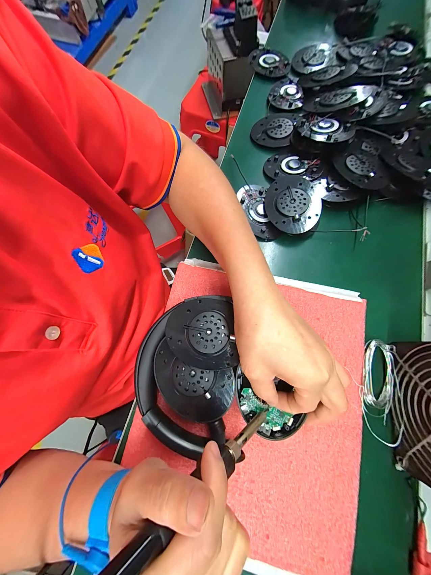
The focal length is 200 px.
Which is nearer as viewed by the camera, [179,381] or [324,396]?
[324,396]

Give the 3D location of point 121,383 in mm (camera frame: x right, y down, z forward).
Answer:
(-153, 157, 323)

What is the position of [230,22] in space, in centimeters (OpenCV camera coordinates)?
(4.1, -71.4, 53.2)

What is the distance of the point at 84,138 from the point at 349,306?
0.311m

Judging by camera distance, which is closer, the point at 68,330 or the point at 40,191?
the point at 40,191

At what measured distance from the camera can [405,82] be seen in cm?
32.4

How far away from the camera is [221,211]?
19.3cm

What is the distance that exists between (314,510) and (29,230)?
340 mm

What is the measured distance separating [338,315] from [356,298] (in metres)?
0.032

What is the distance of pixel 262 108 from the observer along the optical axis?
0.327 m

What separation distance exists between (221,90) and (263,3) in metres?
0.709

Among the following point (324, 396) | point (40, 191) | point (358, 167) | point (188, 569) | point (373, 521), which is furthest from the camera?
point (358, 167)

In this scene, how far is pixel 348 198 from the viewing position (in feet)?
0.859

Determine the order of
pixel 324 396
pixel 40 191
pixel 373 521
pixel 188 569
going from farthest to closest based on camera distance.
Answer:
pixel 373 521
pixel 324 396
pixel 40 191
pixel 188 569

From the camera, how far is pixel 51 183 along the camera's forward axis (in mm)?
149

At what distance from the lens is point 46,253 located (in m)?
0.154

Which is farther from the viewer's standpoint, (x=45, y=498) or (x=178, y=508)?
(x=45, y=498)

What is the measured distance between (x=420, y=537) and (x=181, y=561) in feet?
0.777

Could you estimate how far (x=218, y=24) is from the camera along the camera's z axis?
54.7 centimetres

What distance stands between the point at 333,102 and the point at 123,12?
2456 mm

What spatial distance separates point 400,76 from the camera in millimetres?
323

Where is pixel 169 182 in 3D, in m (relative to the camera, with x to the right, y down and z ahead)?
(-0.054, -0.123, 0.230)

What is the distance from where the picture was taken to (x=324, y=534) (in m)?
0.179
